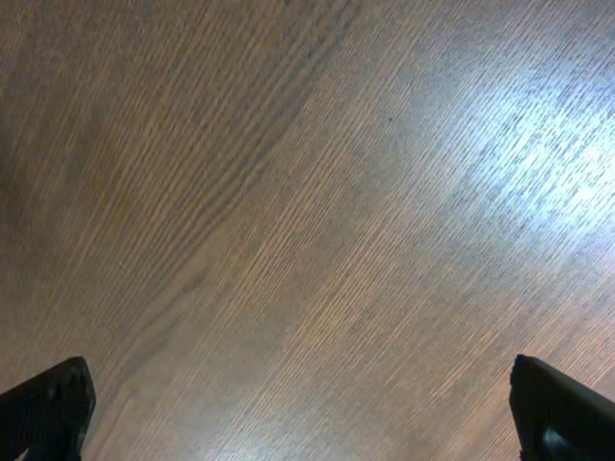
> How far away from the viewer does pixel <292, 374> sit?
Looks like 28 cm.
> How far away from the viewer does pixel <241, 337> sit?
Looks like 26 cm.
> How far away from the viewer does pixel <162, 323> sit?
Looks like 25 cm.
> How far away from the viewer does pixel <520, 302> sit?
Looks like 28 cm.
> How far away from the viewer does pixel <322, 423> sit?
Looks like 29 cm.
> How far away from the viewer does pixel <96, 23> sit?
Looks like 20 cm.
